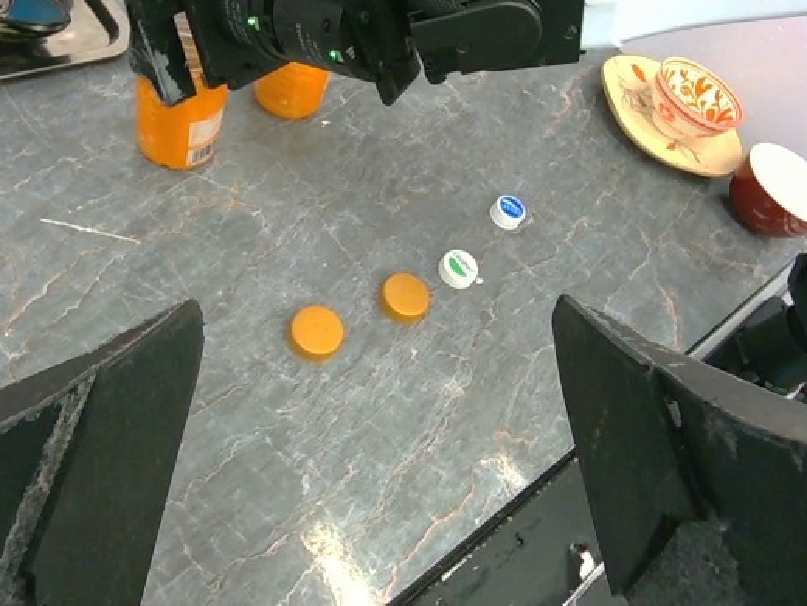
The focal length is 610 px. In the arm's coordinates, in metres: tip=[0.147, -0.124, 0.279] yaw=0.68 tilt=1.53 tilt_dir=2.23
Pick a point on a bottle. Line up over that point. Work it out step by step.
Bottle: pixel (177, 135)
Where the gripper would land: (231, 529)
Offset right in the picture ~ -0.082 m
Offset up in the picture ~ 0.253 m
Picture right, in the arm's axes = (cos(yaw), sin(yaw)) = (cos(0.68), sin(0.68)) = (0.778, 0.629)
Picture up, in the arm's axes = (-sin(yaw), cos(yaw)) = (-0.629, 0.778)
Move = offset right * picture right + offset up * picture up = -0.082 * (0.778, 0.629) + 0.253 * (-0.629, 0.778) = (-0.223, 0.145) m
Target = tip + move = (0.147, -0.124) + (-0.223, 0.145) = (-0.076, 0.021) m
Length of the move = sqrt((-0.223)**2 + 0.145**2) = 0.266 m
Lined up before moving (within 0.02 m)? 0.266 >= 0.02, so no
